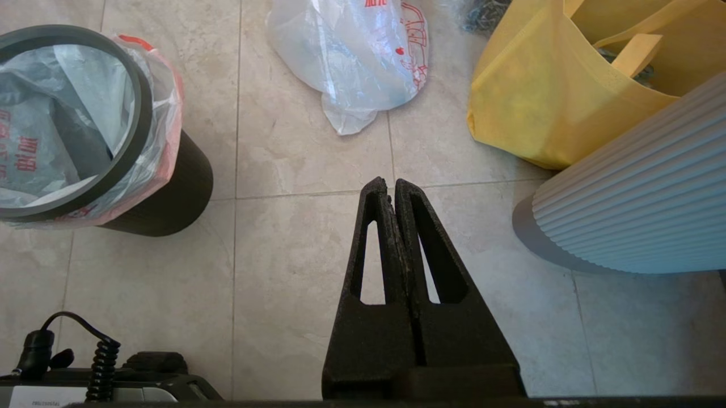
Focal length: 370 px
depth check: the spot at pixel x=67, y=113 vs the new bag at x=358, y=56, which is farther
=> The new bag at x=358, y=56, it's more distant.
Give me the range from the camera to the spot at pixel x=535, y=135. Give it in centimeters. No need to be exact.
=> Close to 60 centimetres.
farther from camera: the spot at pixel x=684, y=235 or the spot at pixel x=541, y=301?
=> the spot at pixel x=541, y=301
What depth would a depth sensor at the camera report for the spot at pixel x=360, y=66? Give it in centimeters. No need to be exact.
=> 65 centimetres.
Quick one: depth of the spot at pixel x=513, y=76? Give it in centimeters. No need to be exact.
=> 59 centimetres from the camera.
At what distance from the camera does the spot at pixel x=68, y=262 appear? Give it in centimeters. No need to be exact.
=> About 66 centimetres.
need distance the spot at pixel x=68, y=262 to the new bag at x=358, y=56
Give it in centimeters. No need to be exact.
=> They're about 65 centimetres apart.
